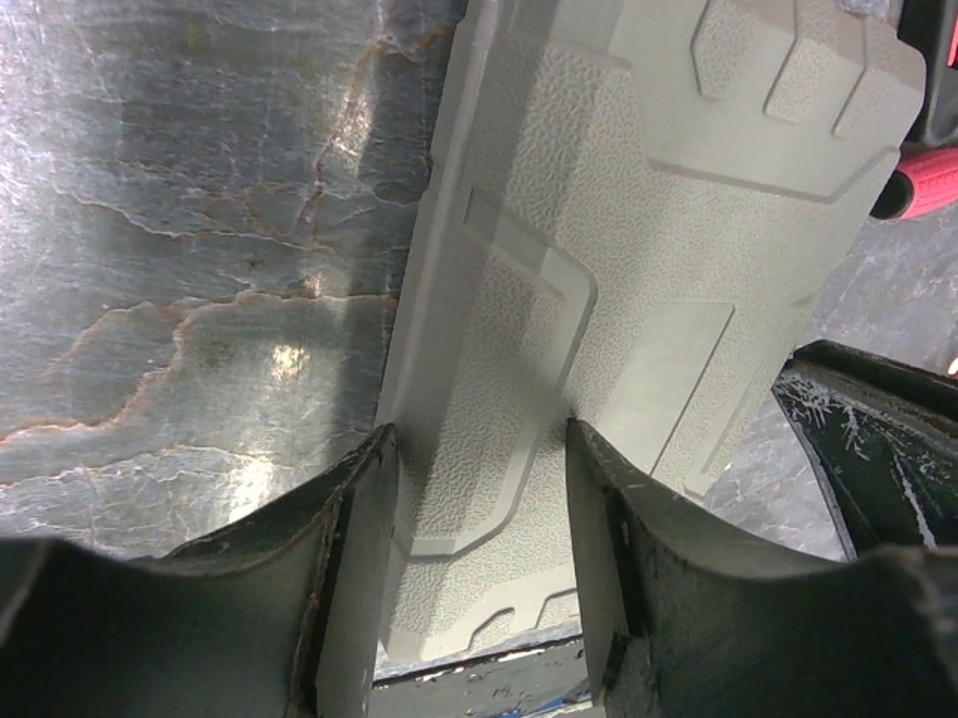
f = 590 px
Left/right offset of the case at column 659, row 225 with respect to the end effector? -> That's 3.8 centimeters to the right.
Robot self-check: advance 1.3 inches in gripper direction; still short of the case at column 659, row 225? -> no
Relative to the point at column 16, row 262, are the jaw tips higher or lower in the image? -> The jaw tips are lower in the image.
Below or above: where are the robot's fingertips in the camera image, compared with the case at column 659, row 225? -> In the camera image, the robot's fingertips are below the case at column 659, row 225.
